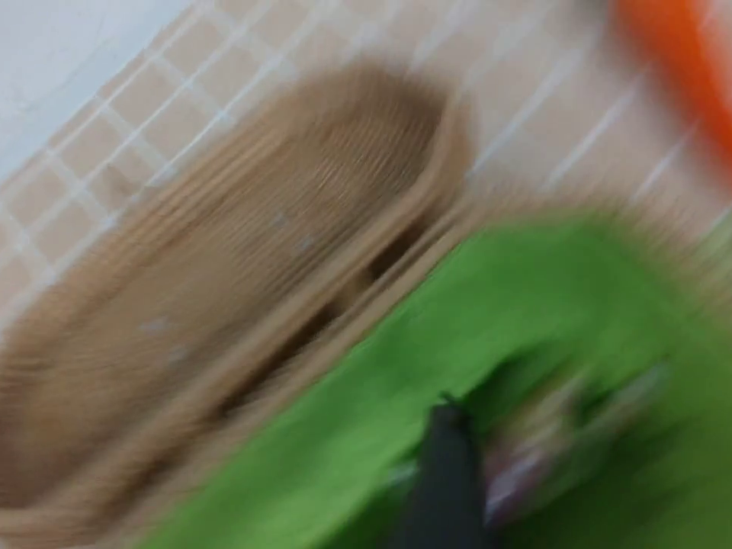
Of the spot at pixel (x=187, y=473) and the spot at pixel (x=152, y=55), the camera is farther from the spot at pixel (x=152, y=55).
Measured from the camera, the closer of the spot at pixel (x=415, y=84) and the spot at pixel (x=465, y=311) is the spot at pixel (x=465, y=311).
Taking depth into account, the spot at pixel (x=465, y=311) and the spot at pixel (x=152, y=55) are 35.0 centimetres apart.
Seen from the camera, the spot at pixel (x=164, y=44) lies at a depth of 49.4 centimetres.
